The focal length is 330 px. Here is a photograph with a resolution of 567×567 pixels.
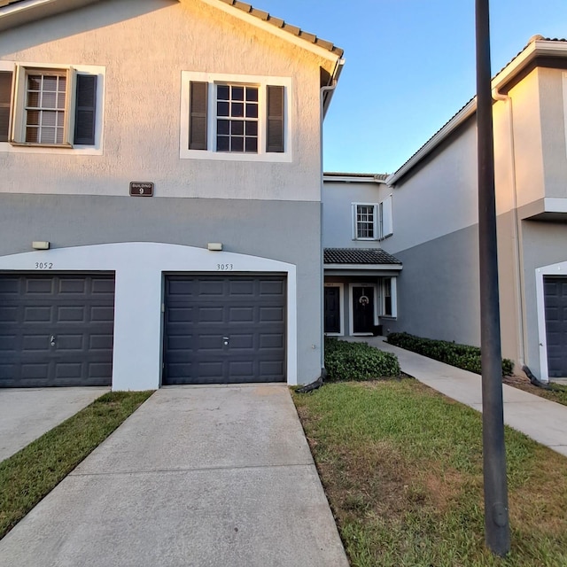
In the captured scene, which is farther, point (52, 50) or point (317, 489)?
point (52, 50)

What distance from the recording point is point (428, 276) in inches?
448

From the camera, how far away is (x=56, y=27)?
6848 millimetres

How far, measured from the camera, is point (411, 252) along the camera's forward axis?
41.3 ft

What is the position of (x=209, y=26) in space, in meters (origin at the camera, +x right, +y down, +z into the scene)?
(-1.60, -5.56, 7.09)

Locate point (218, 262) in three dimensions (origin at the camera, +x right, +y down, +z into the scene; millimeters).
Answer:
(-1368, -438, 6891)

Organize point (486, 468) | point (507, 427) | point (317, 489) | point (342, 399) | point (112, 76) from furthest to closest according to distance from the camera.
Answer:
point (112, 76)
point (342, 399)
point (507, 427)
point (317, 489)
point (486, 468)

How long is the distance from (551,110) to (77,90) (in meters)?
9.91

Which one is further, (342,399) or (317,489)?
(342,399)

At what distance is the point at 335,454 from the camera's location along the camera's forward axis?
3.84 meters

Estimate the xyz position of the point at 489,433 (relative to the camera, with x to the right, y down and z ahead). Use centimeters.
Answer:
(145, 106, 231)

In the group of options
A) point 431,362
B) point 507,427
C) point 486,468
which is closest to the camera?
point 486,468

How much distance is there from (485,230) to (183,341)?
6.01 metres

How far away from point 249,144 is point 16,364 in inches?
261

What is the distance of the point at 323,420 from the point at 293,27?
7.61 m

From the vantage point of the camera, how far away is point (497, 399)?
90.0 inches

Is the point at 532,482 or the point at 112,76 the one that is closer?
the point at 532,482

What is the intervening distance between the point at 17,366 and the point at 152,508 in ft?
18.7

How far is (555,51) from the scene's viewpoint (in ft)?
21.9

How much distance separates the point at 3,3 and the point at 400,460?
415 inches

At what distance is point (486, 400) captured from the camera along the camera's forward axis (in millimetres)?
2324

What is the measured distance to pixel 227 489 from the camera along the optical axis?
3178mm

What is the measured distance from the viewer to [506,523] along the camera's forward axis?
228cm
